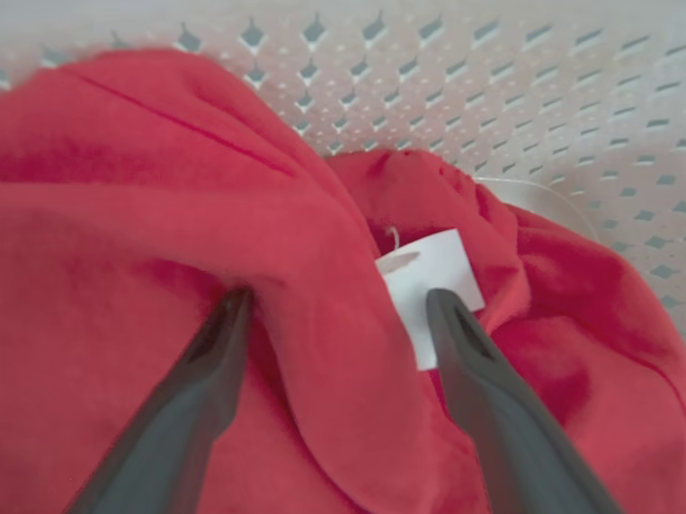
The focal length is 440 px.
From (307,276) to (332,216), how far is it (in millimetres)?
13

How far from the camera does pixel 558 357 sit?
0.376 feet

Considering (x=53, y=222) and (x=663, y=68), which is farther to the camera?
(x=663, y=68)

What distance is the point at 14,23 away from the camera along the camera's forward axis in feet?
0.227

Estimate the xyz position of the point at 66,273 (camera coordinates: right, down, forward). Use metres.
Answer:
(-0.055, 0.003, 0.086)

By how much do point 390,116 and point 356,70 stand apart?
29 millimetres

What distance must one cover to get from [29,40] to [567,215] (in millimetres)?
187

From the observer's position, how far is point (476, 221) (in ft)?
0.412

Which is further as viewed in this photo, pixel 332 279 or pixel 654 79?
pixel 654 79

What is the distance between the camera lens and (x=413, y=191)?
13.3cm

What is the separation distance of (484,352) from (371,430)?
30 mm

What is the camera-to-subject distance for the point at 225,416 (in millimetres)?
83

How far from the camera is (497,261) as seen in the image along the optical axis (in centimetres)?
12.0

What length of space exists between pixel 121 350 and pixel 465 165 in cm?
13.7

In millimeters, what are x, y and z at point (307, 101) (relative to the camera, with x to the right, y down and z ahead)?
(-9, -41, 116)

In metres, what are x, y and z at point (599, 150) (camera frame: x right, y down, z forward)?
(0.093, -0.039, 0.155)

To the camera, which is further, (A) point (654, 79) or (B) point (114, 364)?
(A) point (654, 79)

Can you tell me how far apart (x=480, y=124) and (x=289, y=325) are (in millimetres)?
97

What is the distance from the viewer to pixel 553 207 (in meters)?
0.185

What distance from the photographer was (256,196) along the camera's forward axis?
0.273ft

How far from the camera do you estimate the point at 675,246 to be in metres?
0.156
